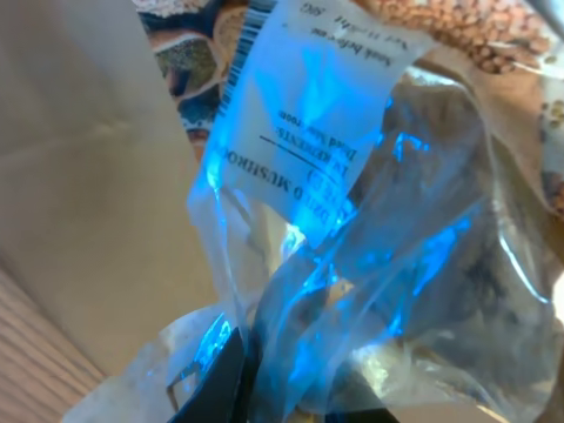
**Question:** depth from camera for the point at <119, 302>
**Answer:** 29.5 cm

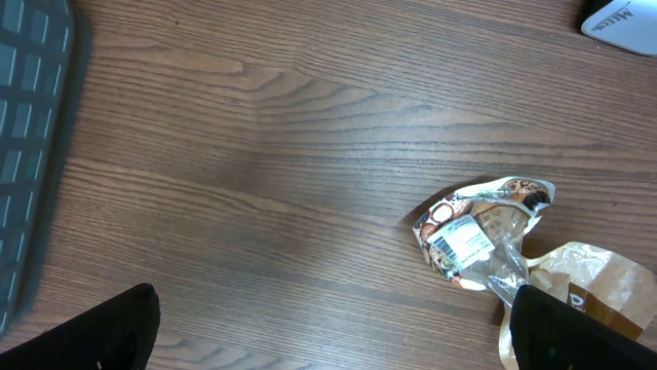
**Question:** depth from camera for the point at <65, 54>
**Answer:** 27.8 cm

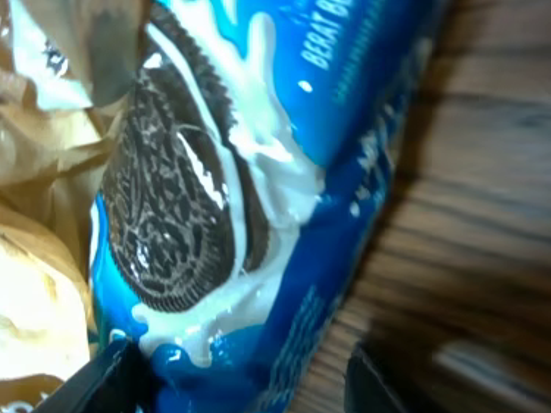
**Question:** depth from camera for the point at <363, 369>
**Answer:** 8.5 cm

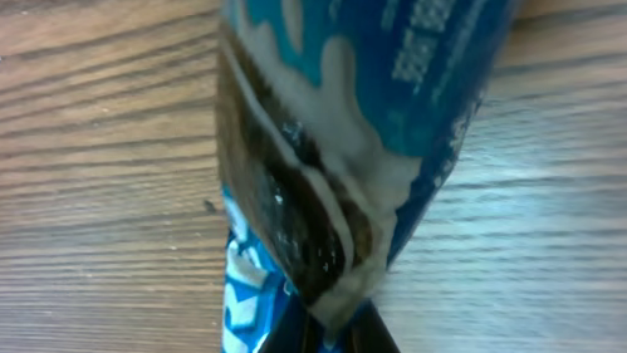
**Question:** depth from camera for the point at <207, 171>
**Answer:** 11.9 cm

